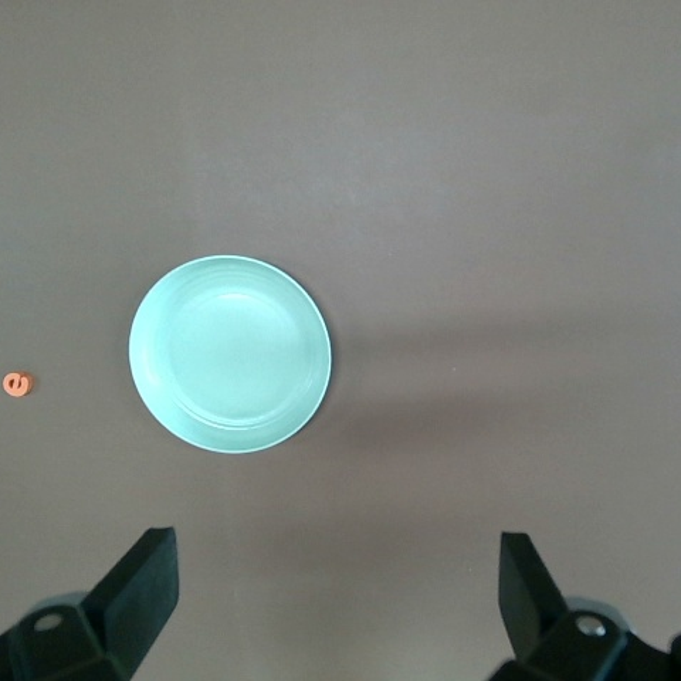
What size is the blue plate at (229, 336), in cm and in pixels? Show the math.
True span ≈ 19.7 cm
Opposite edges: (129, 354), (329, 354)
Span in pixels = 329 - 129 = 200 px
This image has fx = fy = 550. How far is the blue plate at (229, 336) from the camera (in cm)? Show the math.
Distance from the camera = focal length · true span / span in pixels = 550 · 19.7 / 200 = 54.2 cm
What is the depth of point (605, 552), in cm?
59.3
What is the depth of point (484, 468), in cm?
57.9
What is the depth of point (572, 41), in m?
0.508
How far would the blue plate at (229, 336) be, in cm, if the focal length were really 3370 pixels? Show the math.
Distance from the camera = focal length · true span / span in pixels = 3370 · 19.7 / 200 = 331.9 cm
